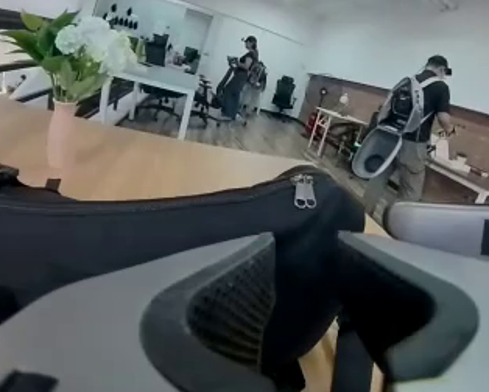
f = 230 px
Input: If I drew a straight line from the pulls at [305, 189] to the point at [176, 192], how long would it be?
Output: Approximately 0.343 metres.
Input: If I drew a straight line from the point at [411, 2] to the point at [363, 61], how long would it be?
Output: Approximately 1.319 metres.
Input: If I drew a straight line from the point at [133, 106] to the point at [131, 147], how long would it be?
Output: Approximately 2.647 metres.
Input: If I drew a straight line from the point at [443, 140] to the point at [97, 160], how long would it be?
Output: Approximately 2.676 metres.
Input: Camera-to-pulls at [305, 189] range?
Output: Approximately 0.199 metres.
Input: Give me the range from the camera to the point at [97, 160].
Output: Approximately 0.490 metres.
